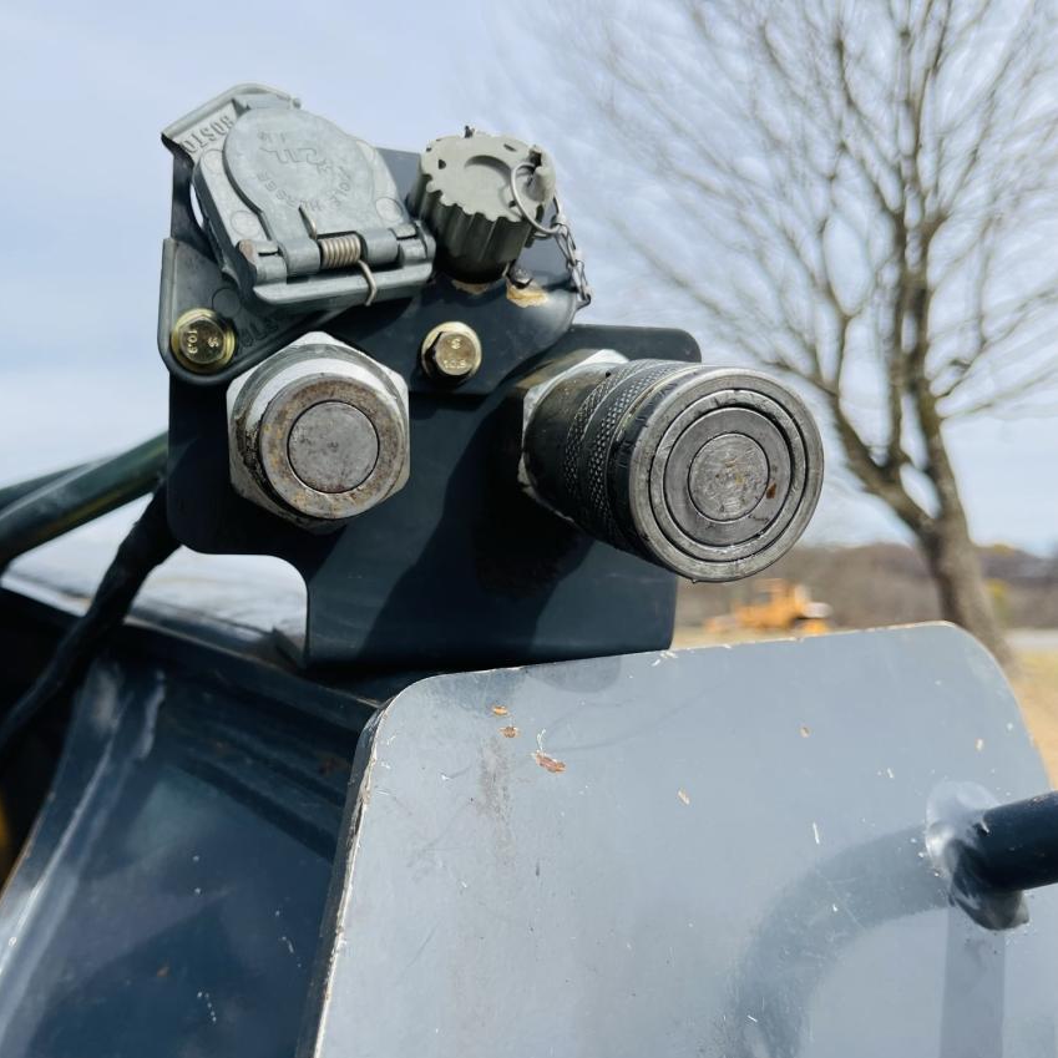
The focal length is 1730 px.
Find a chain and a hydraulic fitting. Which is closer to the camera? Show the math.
Chain: at (555, 233), depth ≈ 39.4 cm
Hydraulic fitting: at (676, 461), depth ≈ 33.1 cm
Compare the depths: 33.1 < 39.4
Closer: hydraulic fitting
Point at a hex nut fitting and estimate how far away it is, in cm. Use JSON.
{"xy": [318, 431], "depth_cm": 35.0}
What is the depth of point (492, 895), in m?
0.332
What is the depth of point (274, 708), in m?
0.442
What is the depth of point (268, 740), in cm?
44.1
